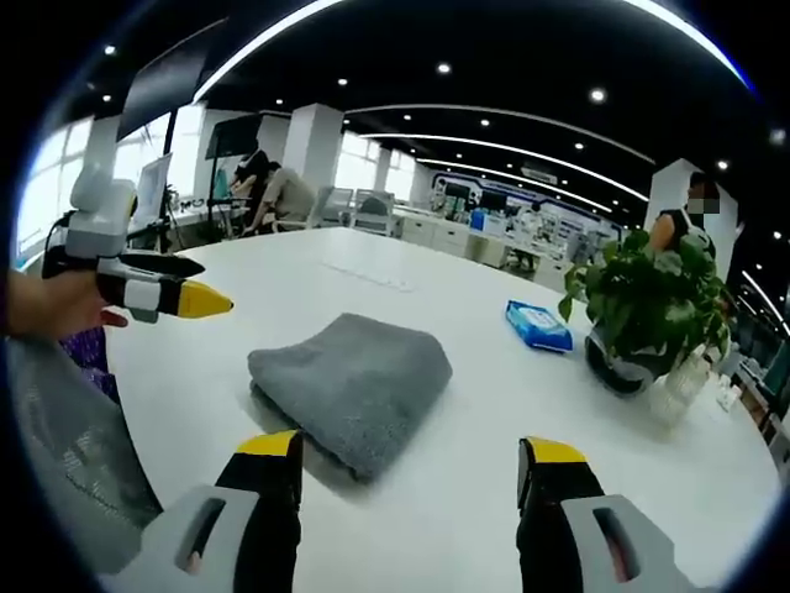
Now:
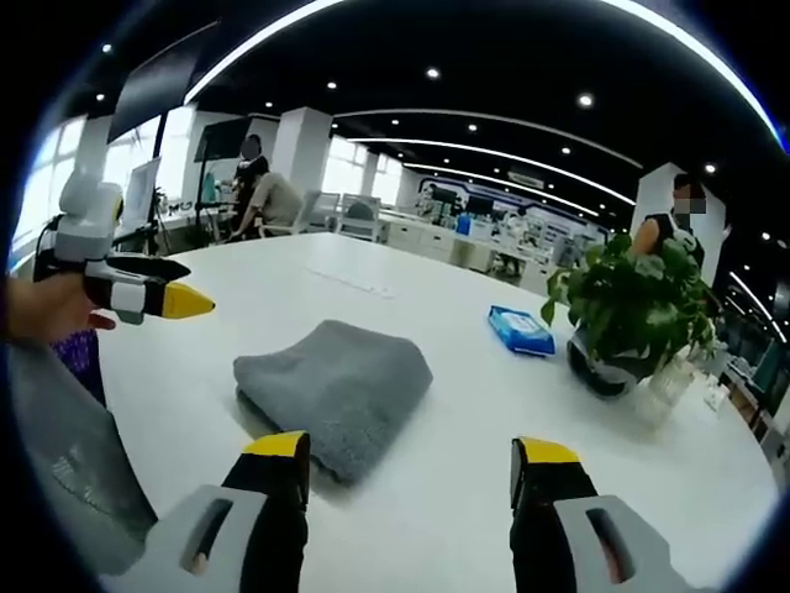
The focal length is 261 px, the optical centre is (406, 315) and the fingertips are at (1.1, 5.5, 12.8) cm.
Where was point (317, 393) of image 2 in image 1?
[337, 387]
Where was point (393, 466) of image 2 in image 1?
[412, 462]
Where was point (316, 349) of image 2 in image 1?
[335, 342]
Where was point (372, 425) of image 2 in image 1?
[393, 421]
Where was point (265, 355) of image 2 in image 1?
[282, 348]
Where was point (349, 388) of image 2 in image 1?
[370, 382]
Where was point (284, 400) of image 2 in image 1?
[302, 395]
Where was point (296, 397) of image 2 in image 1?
[315, 391]
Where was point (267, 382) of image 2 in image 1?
[283, 376]
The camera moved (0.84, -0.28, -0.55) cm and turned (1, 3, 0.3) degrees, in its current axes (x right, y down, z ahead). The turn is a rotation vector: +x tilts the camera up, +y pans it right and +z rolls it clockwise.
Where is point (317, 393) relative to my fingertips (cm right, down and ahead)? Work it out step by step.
In image 1: (337, 387)
Lens distortion: small
With the camera's turn undone = (337, 387) rotated by (-1, -3, -0.3) degrees = (322, 393)
Parallax in x = 322 − 317 = 5 px, too small to triangulate
Depth by eye ≈ 22.6 cm
Right of the camera ≈ -8.3 cm
Down from the camera ≈ 7.2 cm
Offset = (right, down, depth) − fingertips = (-8.3, 7.2, 22.6) − (1.1, 5.5, 12.8) = (-9.4, 1.7, 9.8) cm
Would closing now pinch that exact spot? no
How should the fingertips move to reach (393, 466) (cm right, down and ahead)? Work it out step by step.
In image 1: (412, 462)
Lens distortion: too large to triangulate
Depth by eye ≈ 21.3 cm
Right of the camera ≈ -1.3 cm
Down from the camera ≈ 13.9 cm
Offset = (right, down, depth) − fingertips = (-1.3, 13.9, 21.3) − (1.1, 5.5, 12.8) = (-2.4, 8.4, 8.5) cm
Would closing now pinch that exact spot? no
